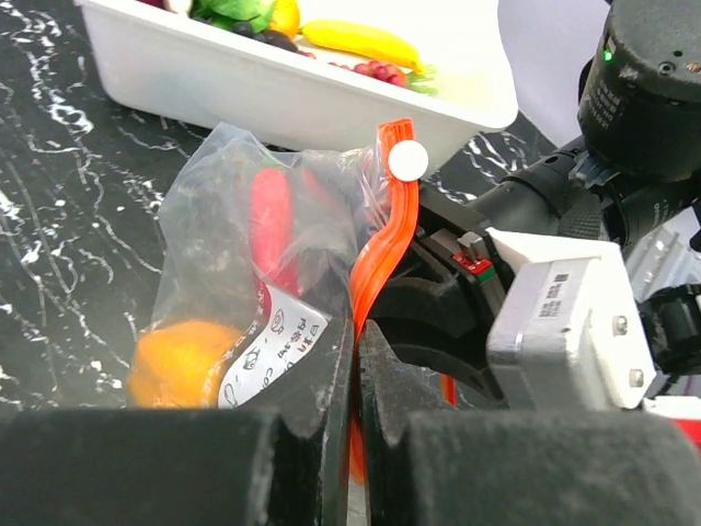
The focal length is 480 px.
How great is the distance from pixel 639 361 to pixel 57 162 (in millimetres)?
484

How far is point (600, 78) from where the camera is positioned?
0.538ft

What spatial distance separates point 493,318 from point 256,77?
337 mm

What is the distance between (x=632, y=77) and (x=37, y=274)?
430 millimetres

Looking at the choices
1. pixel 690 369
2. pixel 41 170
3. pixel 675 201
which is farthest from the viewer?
pixel 690 369

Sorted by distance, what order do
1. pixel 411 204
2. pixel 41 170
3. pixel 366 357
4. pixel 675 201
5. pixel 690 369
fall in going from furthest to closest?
1. pixel 690 369
2. pixel 41 170
3. pixel 675 201
4. pixel 411 204
5. pixel 366 357

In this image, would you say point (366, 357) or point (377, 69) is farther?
point (377, 69)

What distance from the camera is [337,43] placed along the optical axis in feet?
2.022

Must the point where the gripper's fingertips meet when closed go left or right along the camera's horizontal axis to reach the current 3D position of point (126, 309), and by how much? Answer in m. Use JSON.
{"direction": "left", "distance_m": 0.191}

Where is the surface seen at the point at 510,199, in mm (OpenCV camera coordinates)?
(69, -27, 203)

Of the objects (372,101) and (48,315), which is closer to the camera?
(48,315)

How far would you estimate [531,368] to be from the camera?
0.118m

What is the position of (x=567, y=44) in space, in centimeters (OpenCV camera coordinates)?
(31.3, -31.5, 67.1)

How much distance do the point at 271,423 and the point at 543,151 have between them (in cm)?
75.2

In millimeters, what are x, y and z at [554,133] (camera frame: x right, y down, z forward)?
(319, -203, 730)

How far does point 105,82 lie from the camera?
453mm

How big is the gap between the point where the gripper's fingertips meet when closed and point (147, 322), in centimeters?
31.1

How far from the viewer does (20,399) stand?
0.351m

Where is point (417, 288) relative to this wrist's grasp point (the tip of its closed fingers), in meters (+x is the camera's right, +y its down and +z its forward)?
(0.024, -0.011, 0.028)

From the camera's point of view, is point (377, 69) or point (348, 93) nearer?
point (348, 93)

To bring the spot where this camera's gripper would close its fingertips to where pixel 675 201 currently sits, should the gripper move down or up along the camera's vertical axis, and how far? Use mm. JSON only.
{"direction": "up", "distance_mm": 48}

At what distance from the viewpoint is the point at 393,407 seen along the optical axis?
79mm

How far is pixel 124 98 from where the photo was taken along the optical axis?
0.467 meters

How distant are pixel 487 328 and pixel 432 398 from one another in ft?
0.321

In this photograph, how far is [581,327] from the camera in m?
0.114

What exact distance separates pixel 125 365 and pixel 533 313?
356mm

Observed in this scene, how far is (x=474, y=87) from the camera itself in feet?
1.721
